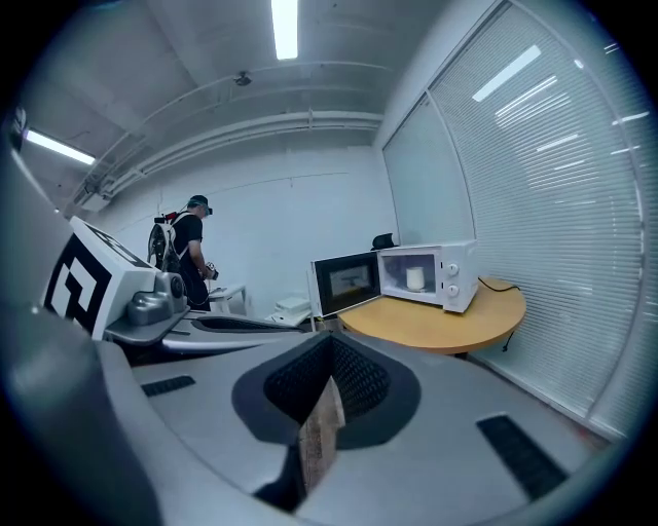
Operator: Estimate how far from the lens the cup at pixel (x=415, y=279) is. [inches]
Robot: 26.8 inches.
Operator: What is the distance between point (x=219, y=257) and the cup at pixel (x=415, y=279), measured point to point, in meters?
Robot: Around 2.538 meters, point to point.
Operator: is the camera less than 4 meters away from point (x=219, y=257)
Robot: Yes
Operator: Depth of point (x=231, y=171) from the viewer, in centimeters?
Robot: Close to 207.0 centimeters.
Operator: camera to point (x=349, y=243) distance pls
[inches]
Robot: 89.3 inches.
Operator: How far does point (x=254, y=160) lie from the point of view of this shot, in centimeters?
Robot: That's 210.5 centimeters.
